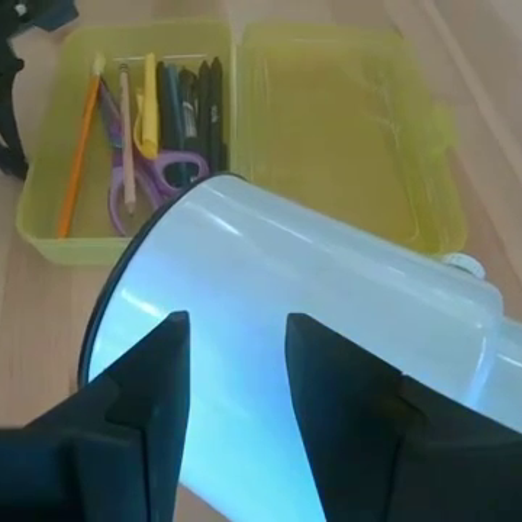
Is 0.6 inches more than the distance from the fingertips to the white cylinder at (316, 273)? No.
